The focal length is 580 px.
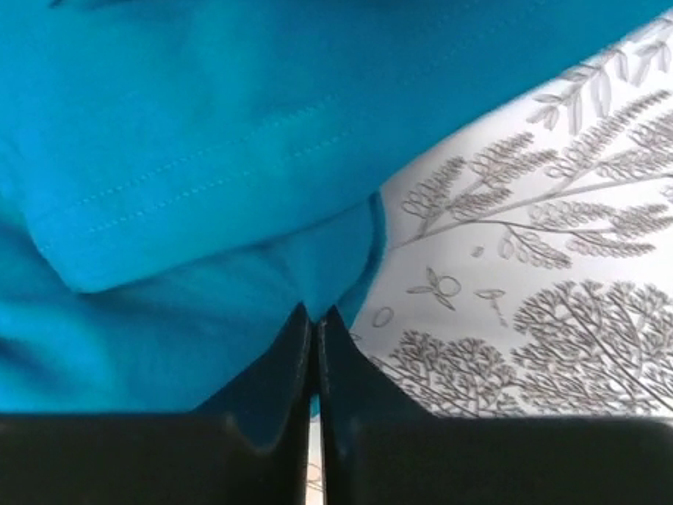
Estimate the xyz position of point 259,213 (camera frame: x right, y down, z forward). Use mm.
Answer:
(-18, -9, 133)

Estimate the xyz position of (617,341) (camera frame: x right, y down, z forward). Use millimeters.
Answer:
(70, 22, 145)

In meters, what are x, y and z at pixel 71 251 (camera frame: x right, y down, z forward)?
(-0.066, 0.000, 0.141)

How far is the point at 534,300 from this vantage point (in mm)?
146

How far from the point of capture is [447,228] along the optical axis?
14.3 cm

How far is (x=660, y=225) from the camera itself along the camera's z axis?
5.18 inches

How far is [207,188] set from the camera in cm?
13.1

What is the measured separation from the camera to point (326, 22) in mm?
122

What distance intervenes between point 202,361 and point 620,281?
10.7cm

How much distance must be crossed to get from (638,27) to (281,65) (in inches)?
2.88

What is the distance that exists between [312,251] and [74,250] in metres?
0.06

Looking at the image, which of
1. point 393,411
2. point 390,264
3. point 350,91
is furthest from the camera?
point 390,264

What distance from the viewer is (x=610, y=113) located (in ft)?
0.41

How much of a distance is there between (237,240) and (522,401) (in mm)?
88

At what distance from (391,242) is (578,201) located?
45 mm

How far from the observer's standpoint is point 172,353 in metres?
0.15

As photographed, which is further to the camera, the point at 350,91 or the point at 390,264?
the point at 390,264

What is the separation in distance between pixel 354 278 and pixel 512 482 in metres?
0.12

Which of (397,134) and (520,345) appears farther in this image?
(520,345)

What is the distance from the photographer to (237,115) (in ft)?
0.41

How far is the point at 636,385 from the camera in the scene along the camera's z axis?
14.9 cm

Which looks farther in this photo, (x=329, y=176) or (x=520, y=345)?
(x=520, y=345)

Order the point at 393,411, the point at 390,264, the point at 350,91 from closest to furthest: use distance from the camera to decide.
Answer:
the point at 393,411
the point at 350,91
the point at 390,264
